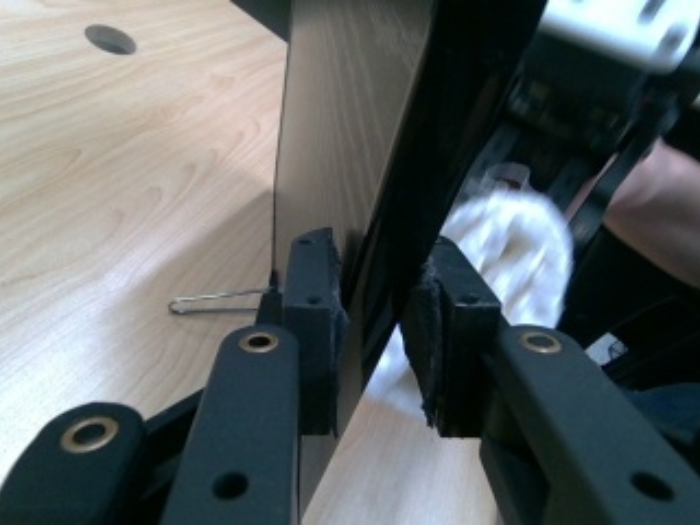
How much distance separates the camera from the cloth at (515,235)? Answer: Roughly 202 millimetres.
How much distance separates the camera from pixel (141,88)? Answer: Roughly 440 millimetres.
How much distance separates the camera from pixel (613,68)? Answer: Roughly 155 millimetres.
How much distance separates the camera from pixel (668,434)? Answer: Roughly 67 millimetres.
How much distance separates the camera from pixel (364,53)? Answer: Roughly 103 millimetres.
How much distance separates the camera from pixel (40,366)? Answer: Roughly 251 millimetres.
